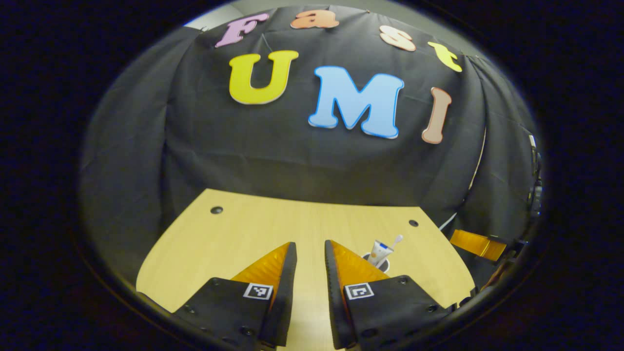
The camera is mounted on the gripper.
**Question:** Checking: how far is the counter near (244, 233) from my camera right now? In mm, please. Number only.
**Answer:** 515

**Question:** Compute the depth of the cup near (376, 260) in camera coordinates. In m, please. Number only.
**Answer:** 0.284

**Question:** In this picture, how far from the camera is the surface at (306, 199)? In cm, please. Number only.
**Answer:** 78.4

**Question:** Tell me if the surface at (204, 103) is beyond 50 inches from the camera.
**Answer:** no

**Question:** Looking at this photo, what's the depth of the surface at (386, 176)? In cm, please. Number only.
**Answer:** 69.7

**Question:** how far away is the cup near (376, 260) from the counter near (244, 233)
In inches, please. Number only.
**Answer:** 18.5

